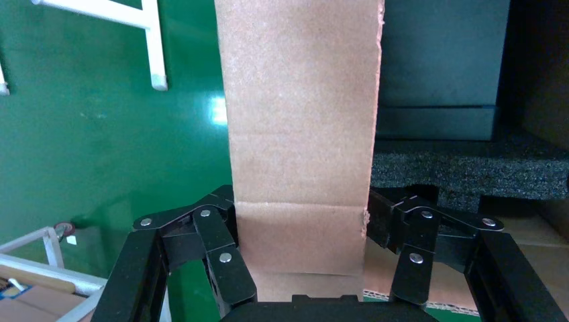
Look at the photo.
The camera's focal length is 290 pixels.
camera depth of the surface at [488, 128]: 34.6 centimeters
the surface at [492, 115] depth from viewpoint: 34.2 centimeters
Distance (the surface at [488, 128], the surface at [492, 115]): 1.5 centimeters
